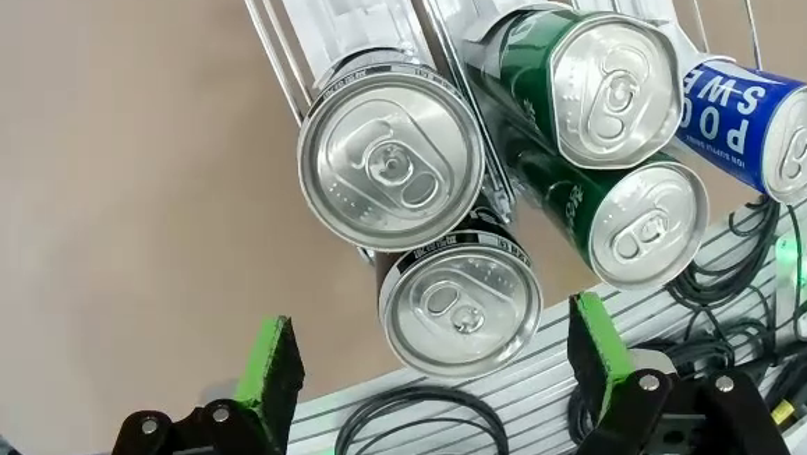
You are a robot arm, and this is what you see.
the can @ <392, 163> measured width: 55 mm.
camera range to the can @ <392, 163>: 143 mm.
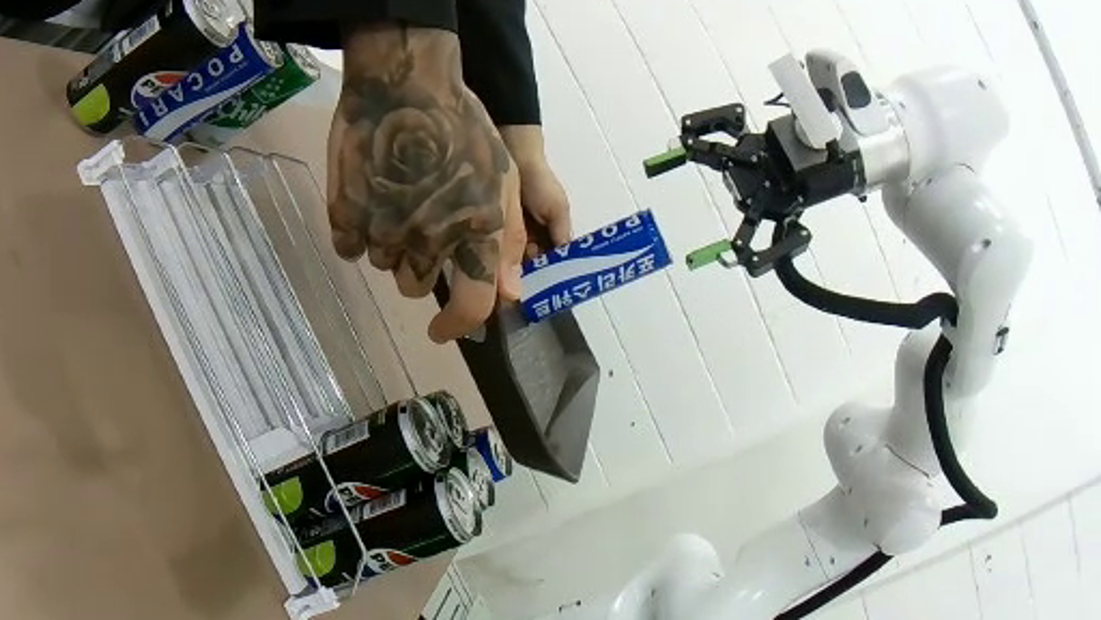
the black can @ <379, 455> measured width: 54 mm.
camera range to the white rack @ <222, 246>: 645 mm.
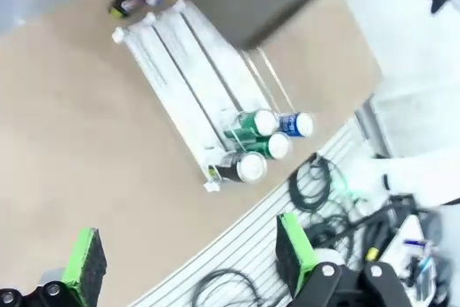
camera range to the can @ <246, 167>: 543 mm.
